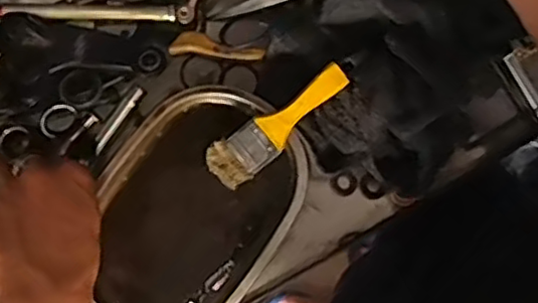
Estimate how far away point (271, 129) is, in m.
0.563
